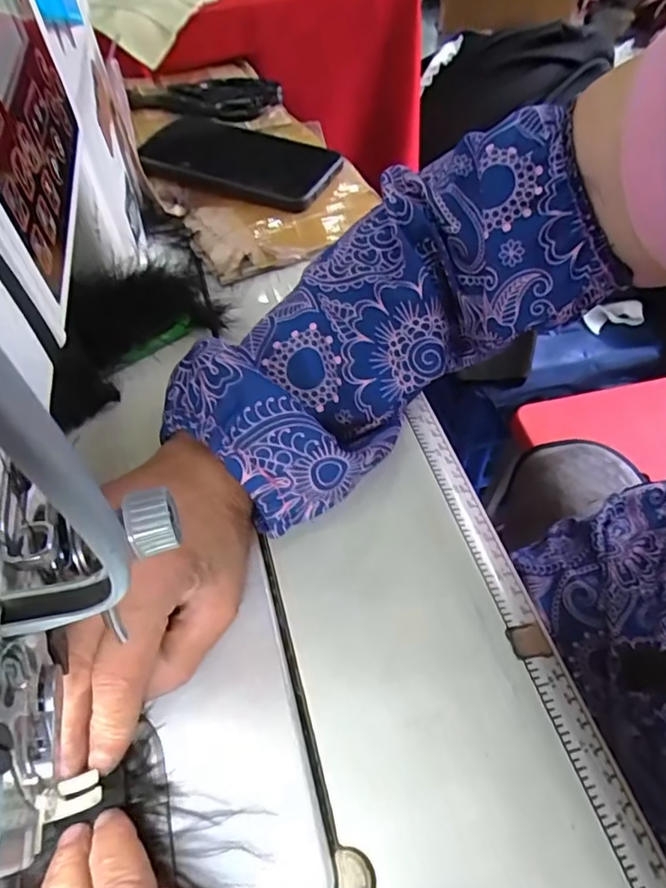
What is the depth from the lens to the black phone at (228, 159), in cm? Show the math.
Opposite edges: (146, 140), (326, 186)
Physical size across the line of sight: about 15.4 cm
Size in pixels = sqrt((326 - 146)^2 + (186 - 140)^2) = 186 px
Focal length: about 560 px
Depth = focal length * physical size / size in pixels = 560 * 15.4 / 186 = 46.4 cm
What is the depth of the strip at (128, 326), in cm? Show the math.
Opposite edges: (54, 419), (223, 306)
Physical size across the line of sight: about 12.1 cm
Size in pixels = sqrt((223 - 54)^2 + (419 - 306)^2) = 203 px
Depth = focal length * physical size / size in pixels = 560 * 12.1 / 203 = 33.4 cm
